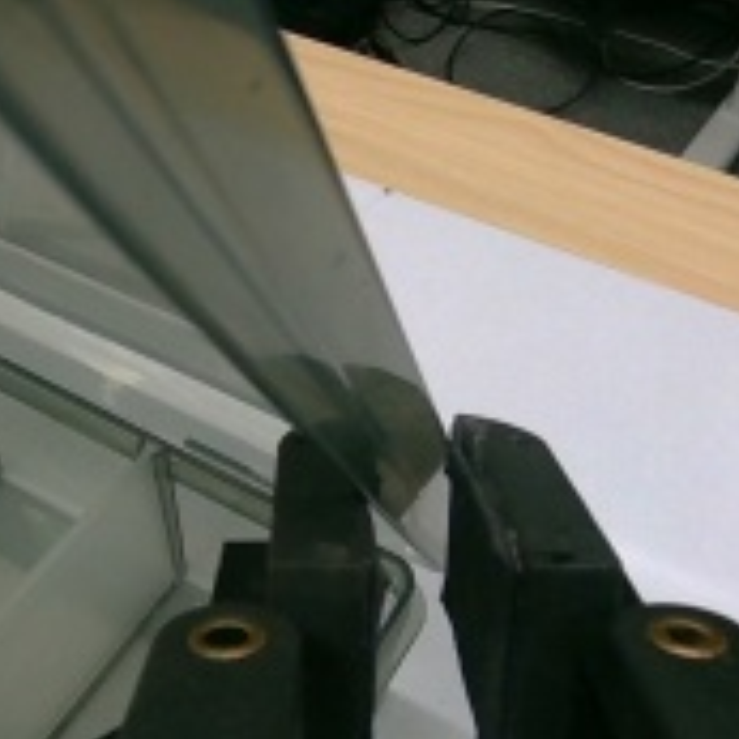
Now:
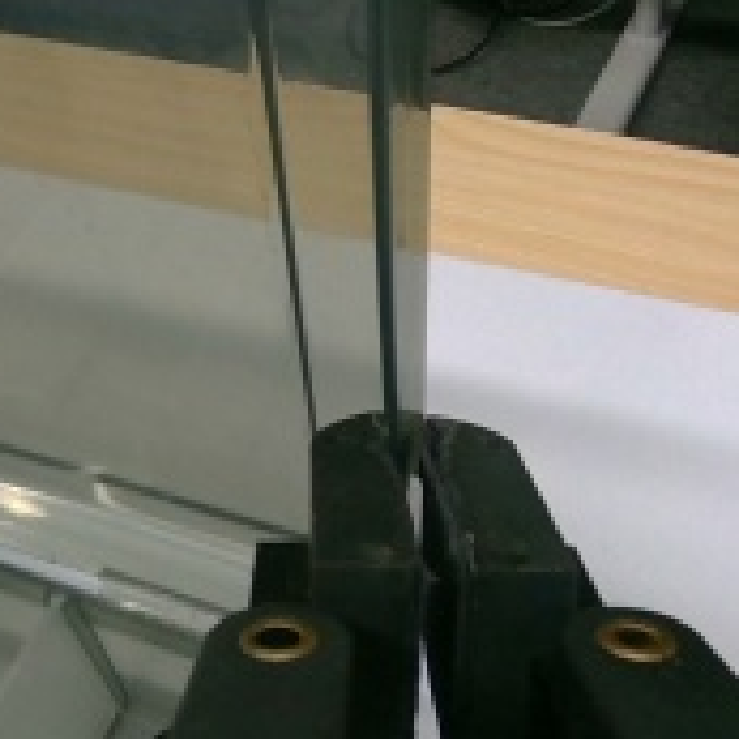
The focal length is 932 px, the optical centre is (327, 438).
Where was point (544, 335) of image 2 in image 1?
[621, 326]
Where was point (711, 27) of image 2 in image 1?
out of view
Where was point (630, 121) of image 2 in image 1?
hidden
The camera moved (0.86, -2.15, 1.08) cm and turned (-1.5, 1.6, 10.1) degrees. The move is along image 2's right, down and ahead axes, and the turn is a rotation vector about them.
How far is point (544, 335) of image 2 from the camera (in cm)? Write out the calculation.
Match in image 1: (621, 326)
Lens distortion: small
Corrected for the turn = (621, 326) rotated by (1.5, -1.6, -10.1) degrees = (568, 255)
Disparity in y = 255 - 335 = -80 px
Pixels from centre = 255 - 438 = -183 px
Depth = (focal length * move down - pixels from centre * move ahead) / disparity = (932 * (-2.15) - (-183) * 1.08) / (-80) = (-2003.8 - (-197.64)) / (-80) = -1806.16 / (-80) = 22.6 cm
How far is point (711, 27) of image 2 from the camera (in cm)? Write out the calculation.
Match in image 1: out of view, so can't triangulate
Depth: about 146.6 cm
